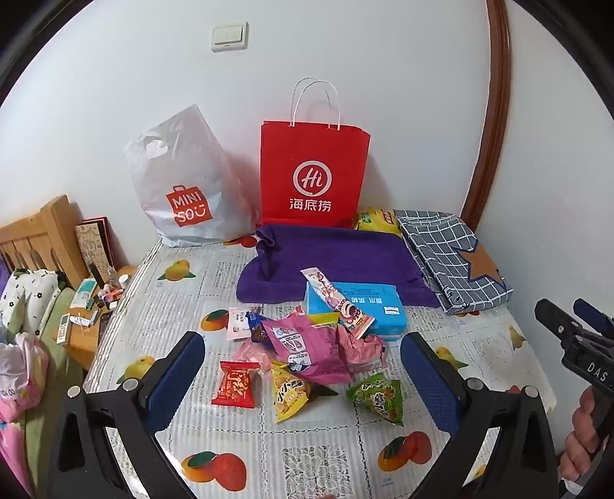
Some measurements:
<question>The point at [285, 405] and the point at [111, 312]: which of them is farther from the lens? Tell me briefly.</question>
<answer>The point at [111, 312] is more distant.</answer>
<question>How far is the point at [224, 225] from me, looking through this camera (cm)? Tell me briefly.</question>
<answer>About 50.7 cm from the camera.</answer>
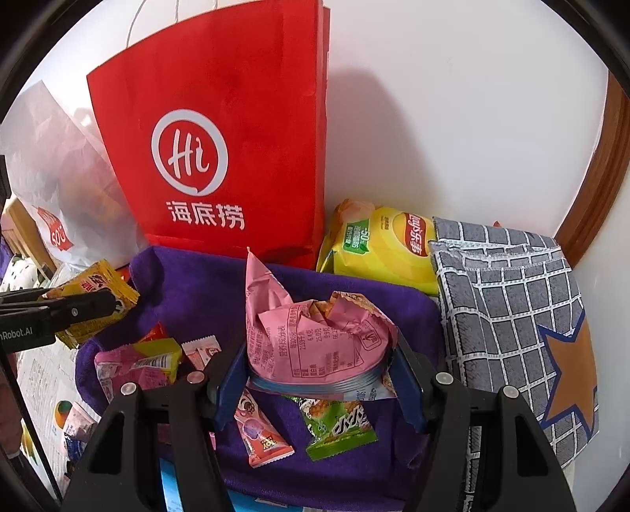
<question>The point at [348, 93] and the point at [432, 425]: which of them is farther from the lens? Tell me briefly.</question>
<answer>The point at [348, 93] is more distant.</answer>
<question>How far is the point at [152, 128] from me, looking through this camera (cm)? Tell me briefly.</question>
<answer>About 14.5 cm from the camera.</answer>
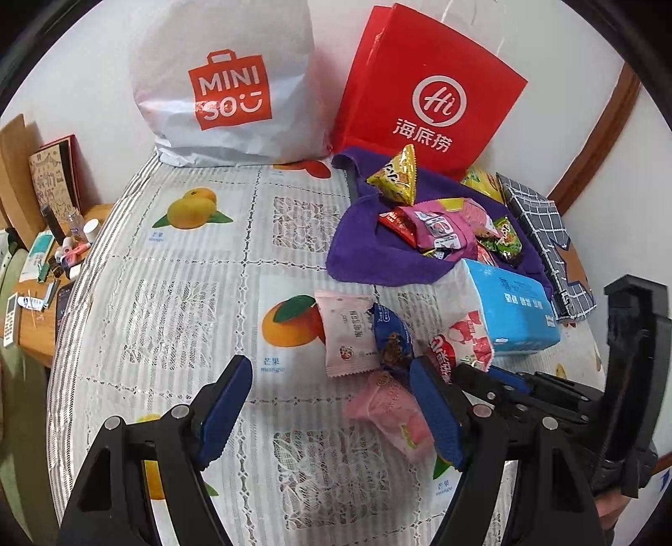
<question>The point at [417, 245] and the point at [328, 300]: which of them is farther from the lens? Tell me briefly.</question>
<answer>The point at [417, 245] is more distant.</answer>
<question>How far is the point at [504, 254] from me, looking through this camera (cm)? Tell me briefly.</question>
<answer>About 32.0 cm from the camera.</answer>
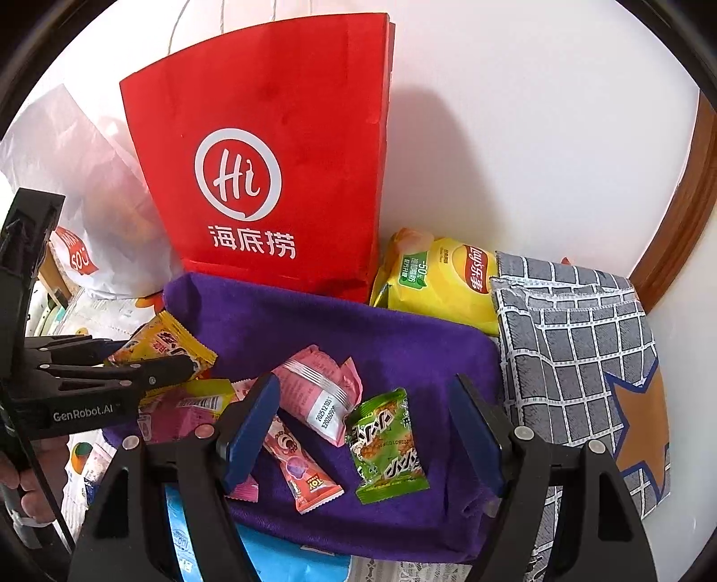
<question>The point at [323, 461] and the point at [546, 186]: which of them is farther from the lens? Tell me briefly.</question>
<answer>The point at [546, 186] is more distant.</answer>
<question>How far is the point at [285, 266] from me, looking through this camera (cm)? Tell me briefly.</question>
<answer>About 24.7 cm from the camera.</answer>
